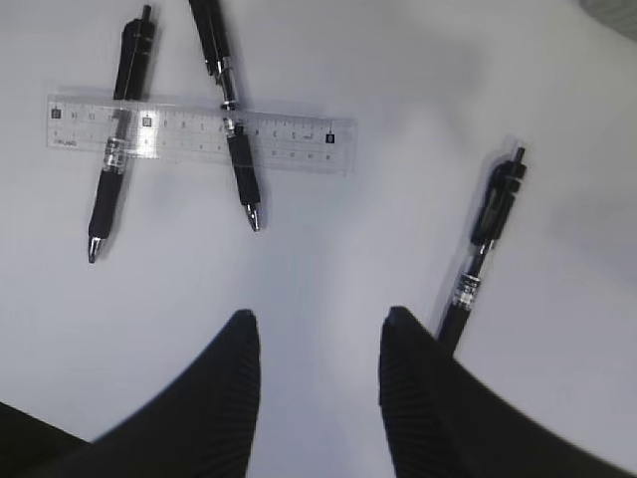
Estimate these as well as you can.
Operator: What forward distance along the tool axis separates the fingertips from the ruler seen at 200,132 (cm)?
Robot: 16.8 centimetres
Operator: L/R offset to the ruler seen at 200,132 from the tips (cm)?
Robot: 6.0 centimetres left
